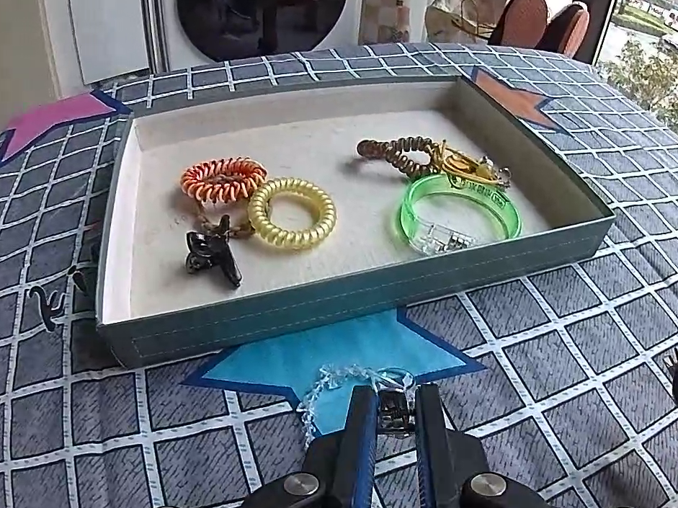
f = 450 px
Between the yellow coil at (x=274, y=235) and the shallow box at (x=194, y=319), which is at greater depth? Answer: The yellow coil
